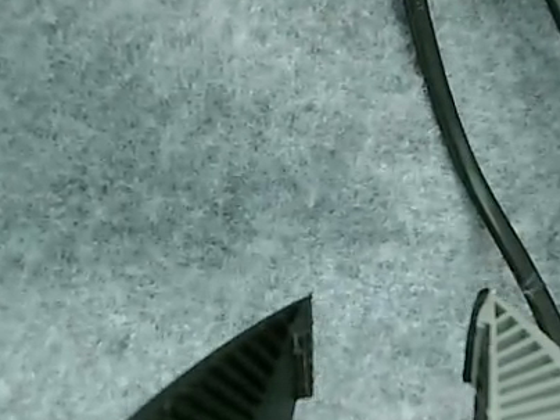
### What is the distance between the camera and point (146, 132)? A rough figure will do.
About 6 in.

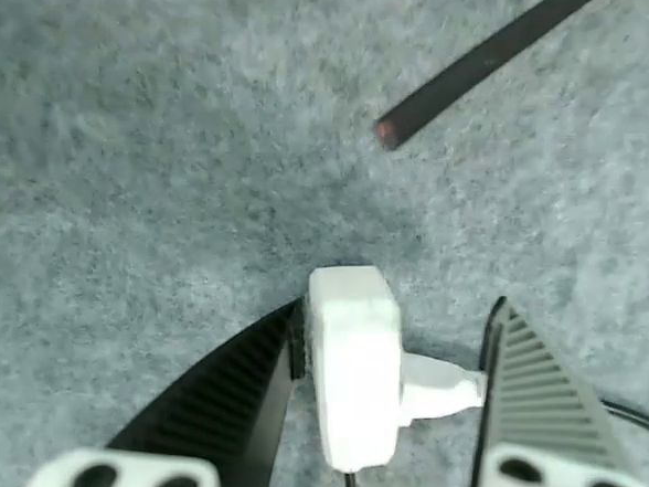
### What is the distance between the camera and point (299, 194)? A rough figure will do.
About 5 in.

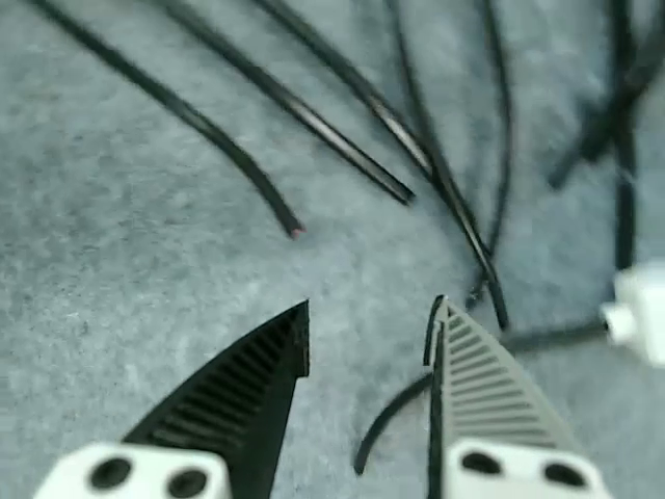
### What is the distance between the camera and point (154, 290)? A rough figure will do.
About 7 in.

